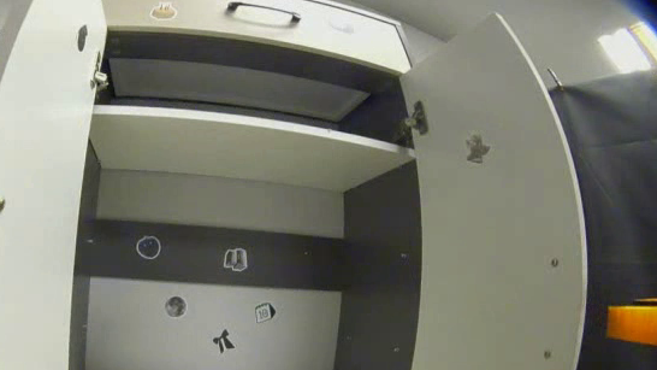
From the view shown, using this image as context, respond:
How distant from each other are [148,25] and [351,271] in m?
0.635

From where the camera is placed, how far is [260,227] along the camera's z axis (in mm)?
774

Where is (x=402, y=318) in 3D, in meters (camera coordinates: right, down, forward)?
(0.135, 0.232, 0.600)

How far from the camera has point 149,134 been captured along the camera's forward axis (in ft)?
1.770

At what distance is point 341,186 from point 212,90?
0.345 metres

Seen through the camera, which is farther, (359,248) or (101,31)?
(359,248)

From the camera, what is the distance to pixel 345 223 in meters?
0.856

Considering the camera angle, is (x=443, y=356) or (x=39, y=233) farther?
(x=443, y=356)

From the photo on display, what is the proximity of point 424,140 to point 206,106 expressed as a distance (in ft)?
1.497

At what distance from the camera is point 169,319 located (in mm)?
631

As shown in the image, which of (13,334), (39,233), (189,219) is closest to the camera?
(13,334)

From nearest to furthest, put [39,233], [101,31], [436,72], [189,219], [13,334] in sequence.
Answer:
1. [13,334]
2. [39,233]
3. [101,31]
4. [436,72]
5. [189,219]

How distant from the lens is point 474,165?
1.697ft

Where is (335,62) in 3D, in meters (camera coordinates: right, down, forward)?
(0.031, -0.239, 0.648)

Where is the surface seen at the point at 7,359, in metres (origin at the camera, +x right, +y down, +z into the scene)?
(-0.200, 0.123, 0.157)

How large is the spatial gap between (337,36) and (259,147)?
10.72 inches

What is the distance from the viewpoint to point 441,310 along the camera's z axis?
0.516m

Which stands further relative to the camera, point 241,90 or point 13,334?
point 241,90

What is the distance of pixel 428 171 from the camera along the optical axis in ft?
1.987

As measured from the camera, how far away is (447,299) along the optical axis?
51.4 centimetres

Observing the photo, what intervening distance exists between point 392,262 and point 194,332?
15.90 inches

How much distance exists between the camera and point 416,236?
62.0cm

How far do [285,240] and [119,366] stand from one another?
1.459ft
